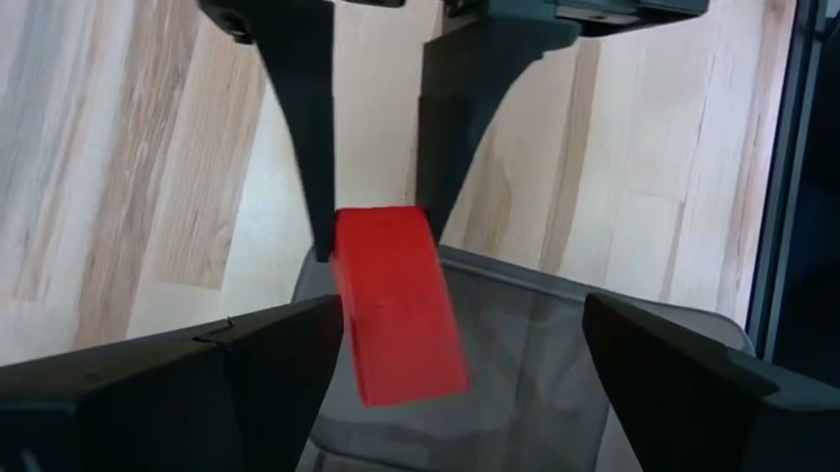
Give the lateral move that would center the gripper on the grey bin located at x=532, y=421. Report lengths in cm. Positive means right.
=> 5.3
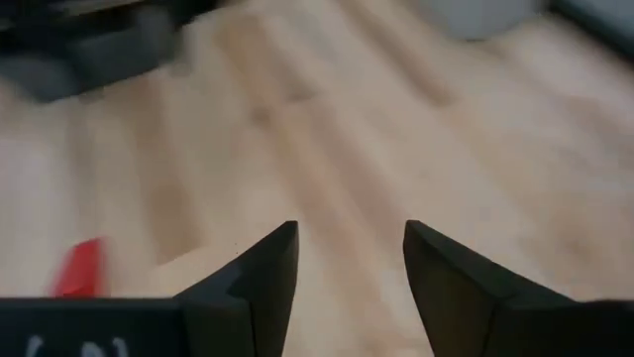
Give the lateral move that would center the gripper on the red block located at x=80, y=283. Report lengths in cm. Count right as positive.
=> -20.9
